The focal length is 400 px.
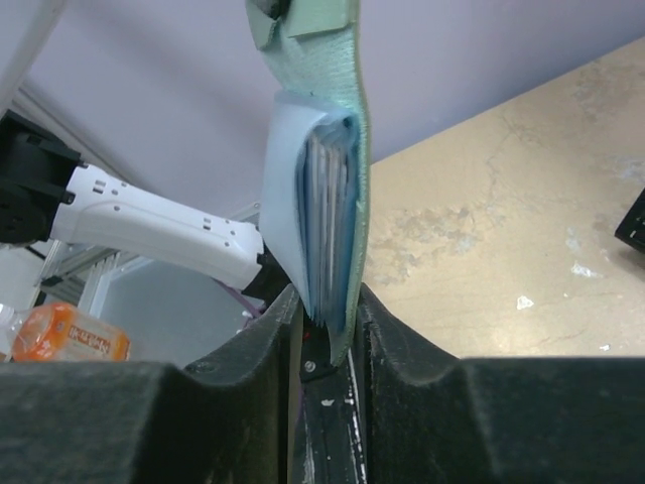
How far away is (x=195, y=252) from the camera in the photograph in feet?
1.342

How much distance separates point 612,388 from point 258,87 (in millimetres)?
641

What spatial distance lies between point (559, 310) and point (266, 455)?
0.433 metres

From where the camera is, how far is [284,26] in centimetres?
11.8

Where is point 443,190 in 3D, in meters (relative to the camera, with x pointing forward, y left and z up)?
(0.586, -0.170, 0.085)

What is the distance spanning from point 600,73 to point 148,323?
2.746 ft

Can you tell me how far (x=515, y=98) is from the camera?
0.627 meters

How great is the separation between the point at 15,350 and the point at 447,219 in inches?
25.34

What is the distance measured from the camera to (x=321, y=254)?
116 millimetres

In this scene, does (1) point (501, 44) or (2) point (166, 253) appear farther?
(1) point (501, 44)

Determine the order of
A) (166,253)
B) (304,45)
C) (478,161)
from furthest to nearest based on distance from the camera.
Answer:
(478,161)
(166,253)
(304,45)

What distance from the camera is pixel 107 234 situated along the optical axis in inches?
14.53

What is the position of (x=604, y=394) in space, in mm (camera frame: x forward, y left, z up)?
(32, -23, -12)

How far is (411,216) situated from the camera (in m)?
0.586

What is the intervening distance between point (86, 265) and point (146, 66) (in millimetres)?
652

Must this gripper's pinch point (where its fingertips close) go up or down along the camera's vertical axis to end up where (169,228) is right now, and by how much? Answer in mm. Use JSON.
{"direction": "up", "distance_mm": 34}

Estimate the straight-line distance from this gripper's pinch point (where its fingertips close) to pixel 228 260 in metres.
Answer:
0.294

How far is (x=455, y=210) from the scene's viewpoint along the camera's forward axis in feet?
1.824

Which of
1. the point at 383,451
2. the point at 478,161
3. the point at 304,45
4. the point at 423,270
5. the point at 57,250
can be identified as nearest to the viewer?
the point at 383,451

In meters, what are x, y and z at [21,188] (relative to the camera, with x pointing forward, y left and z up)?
(0.309, 0.243, 0.047)

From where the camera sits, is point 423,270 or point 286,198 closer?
point 286,198

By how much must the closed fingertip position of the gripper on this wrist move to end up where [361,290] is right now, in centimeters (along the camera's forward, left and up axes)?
(-2.1, -1.2, 0.2)

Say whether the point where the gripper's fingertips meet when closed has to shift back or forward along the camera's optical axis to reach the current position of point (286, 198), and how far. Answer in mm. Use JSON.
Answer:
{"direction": "back", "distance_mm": 36}

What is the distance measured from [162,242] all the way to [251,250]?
91mm

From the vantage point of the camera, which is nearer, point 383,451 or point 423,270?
point 383,451

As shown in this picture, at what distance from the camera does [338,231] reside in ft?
0.370

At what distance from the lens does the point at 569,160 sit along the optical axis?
515 mm
